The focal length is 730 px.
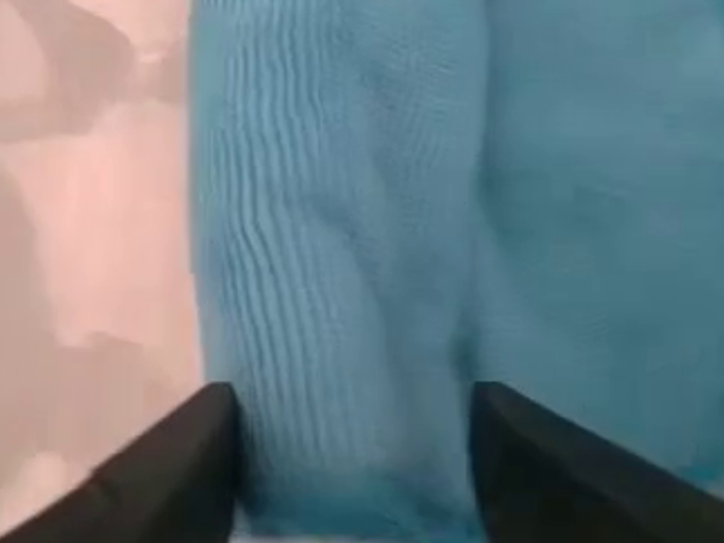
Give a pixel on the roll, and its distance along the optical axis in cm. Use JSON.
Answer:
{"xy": [344, 216], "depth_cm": 11.4}

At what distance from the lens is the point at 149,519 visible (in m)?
0.062

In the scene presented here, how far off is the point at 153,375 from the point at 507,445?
0.127m

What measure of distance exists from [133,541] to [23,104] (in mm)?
242

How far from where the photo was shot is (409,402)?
108 millimetres

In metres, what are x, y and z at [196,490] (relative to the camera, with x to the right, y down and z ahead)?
(-0.017, 0.023, 0.073)

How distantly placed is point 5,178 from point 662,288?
0.722ft

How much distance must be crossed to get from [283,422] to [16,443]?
0.502ft

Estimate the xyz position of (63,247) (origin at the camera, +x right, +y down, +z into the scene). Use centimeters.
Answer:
(-9.7, -0.8, 22.6)

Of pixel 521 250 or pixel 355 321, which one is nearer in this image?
pixel 355 321

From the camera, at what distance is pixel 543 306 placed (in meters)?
0.138

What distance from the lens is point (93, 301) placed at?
21.3 centimetres

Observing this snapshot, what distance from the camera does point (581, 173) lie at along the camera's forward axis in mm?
145

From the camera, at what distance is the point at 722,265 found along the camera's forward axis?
0.430ft

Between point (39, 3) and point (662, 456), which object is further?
point (39, 3)

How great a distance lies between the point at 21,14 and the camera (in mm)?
275

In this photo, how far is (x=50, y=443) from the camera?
207mm

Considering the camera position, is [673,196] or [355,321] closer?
[355,321]
